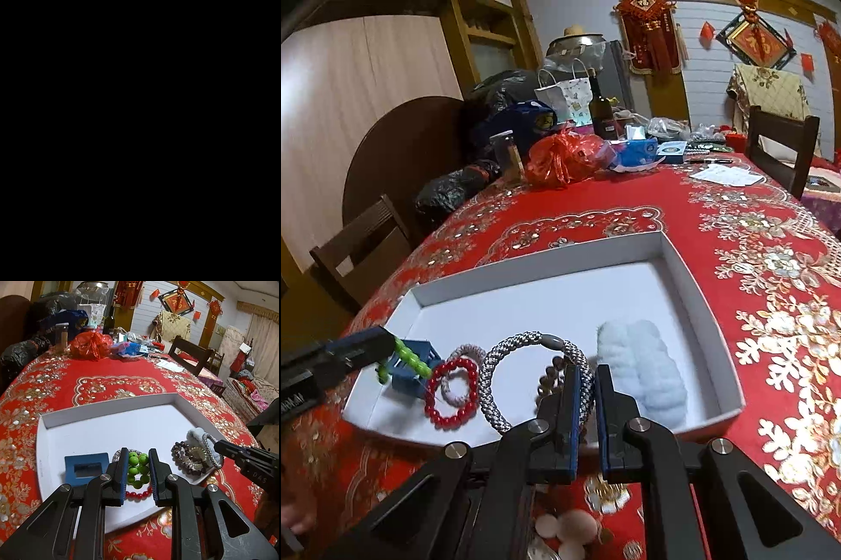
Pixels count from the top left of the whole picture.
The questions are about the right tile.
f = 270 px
<question>Work out how far the dark bottle at (602, 107) is from the camera's viewpoint. In centimeters, please. Round it.</question>
<answer>Around 74 centimeters.</answer>
<question>Work out how far the red plastic bag at (566, 157) is from the camera's viewpoint. In centimeters, please. Round it.</question>
<answer>Around 61 centimeters.</answer>
<question>Is the fluffy light-blue scrunchie at (643, 366) farther from the camera than the shallow white box at (536, 262), or is it the other way around?</question>
<answer>The shallow white box.</answer>
<question>How far from the camera would you say point (508, 144) is? In centimeters, please. Round it.</question>
<answer>Around 71 centimeters.</answer>
<question>Does point (478, 423) sit beyond the 40 centimeters mark from the camera?</question>
<answer>No.</answer>
<question>How far is the dark bottle at (602, 107) located from the red plastic bag at (566, 157)? In centimeters, please. Round it.</question>
<answer>Around 33 centimeters.</answer>
<question>depth from camera for point (408, 445)
In centimeters, please. Round it.</question>
<answer>Around 16 centimeters.</answer>
